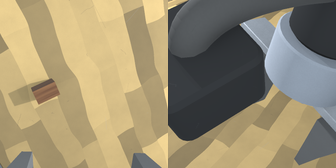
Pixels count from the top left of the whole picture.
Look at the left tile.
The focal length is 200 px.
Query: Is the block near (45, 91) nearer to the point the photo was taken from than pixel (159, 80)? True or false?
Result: True
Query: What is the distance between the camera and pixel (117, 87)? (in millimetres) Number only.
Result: 327
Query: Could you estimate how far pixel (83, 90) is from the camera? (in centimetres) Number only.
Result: 30.6
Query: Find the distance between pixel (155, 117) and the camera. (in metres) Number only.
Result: 0.367
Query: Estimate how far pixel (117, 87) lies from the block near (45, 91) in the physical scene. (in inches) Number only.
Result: 4.9
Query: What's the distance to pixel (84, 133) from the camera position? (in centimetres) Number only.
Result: 32.5
